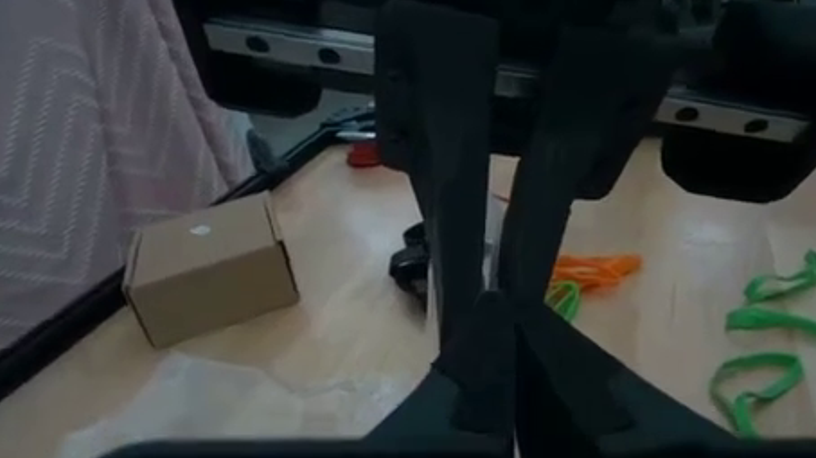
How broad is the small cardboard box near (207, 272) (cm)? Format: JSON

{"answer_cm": 10}

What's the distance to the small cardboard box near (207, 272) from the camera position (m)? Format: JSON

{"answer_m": 0.39}

